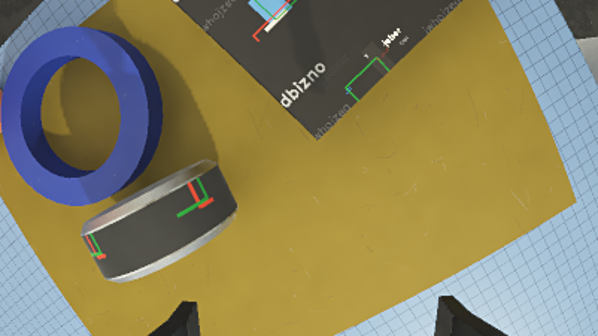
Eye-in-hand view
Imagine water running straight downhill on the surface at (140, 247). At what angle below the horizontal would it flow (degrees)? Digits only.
7
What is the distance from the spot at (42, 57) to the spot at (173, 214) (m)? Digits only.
0.143
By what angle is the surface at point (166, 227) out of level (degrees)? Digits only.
28
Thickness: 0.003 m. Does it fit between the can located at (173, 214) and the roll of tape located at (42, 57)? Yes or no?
Yes
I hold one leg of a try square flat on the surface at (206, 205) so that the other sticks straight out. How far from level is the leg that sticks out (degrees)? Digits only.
30
